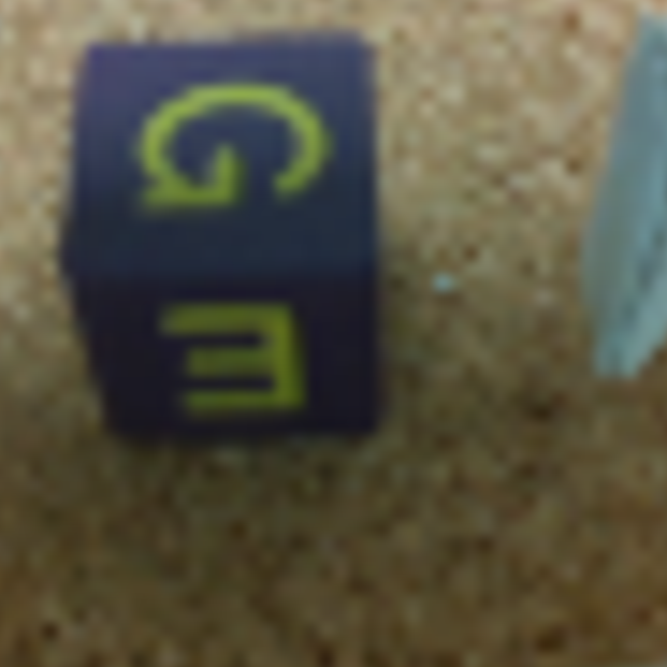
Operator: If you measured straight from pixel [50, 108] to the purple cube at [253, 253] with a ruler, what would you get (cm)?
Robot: Roughly 6.2 centimeters.
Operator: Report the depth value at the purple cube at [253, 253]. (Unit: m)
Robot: Close to 0.163 meters.
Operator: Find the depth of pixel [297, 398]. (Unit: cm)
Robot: Roughly 18.6 centimeters.
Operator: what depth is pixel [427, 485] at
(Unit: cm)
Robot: The camera is 17.8 centimeters from pixel [427, 485].
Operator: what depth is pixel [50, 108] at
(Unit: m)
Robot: About 0.211 meters.
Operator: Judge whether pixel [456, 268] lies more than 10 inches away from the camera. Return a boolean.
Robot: false
